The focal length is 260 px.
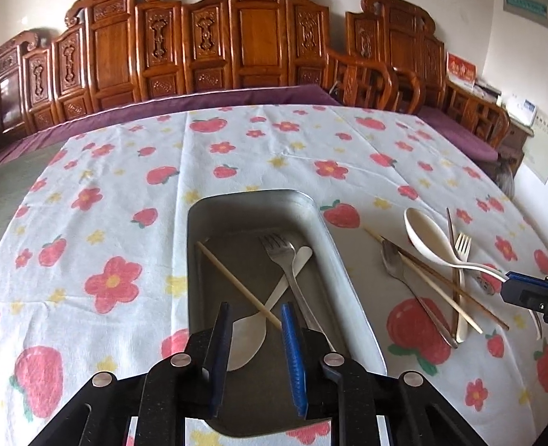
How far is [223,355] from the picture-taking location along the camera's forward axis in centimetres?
8.3

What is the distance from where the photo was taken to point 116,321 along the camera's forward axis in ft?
0.659

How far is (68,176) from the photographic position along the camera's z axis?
0.378 metres

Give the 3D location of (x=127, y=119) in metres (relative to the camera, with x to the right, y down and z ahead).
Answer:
(-0.559, -0.416, 0.854)

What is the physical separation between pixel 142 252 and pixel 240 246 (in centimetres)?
11.0

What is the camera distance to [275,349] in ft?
0.651

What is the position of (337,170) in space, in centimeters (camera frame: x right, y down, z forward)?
(10.0, -8.3, 40.2)

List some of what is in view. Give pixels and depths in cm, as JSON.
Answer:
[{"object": "steel fork", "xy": [280, 249], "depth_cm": 27.3}, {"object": "strawberry tablecloth", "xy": [109, 232], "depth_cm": 28.2}, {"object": "pale spoon", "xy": [248, 339], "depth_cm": 19.7}, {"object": "metal tray", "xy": [324, 257], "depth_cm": 23.9}]

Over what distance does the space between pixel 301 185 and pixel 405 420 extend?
13.05 inches

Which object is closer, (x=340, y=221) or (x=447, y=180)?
(x=340, y=221)

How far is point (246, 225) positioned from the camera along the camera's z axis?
0.912 ft

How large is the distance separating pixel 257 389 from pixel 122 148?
48.0cm

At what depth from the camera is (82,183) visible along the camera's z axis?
0.359 m

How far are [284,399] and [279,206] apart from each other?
181 mm

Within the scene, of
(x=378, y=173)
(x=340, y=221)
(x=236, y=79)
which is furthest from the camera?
(x=236, y=79)

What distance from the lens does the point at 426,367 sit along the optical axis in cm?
18.6

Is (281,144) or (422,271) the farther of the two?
(281,144)

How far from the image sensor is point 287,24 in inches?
39.18
